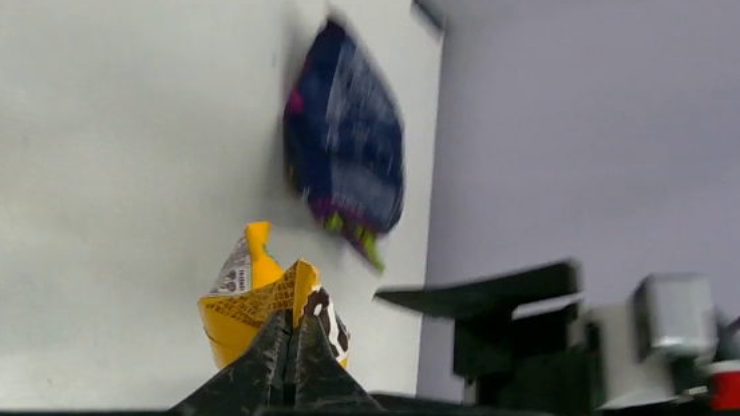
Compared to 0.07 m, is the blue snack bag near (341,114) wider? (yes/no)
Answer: Yes.
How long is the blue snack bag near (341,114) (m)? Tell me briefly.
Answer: I'd say 0.210 m.
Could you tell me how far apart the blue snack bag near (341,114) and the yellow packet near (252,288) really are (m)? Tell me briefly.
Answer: approx 0.374 m
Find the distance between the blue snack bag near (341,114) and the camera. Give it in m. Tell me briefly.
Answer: The blue snack bag near (341,114) sits about 0.504 m away.
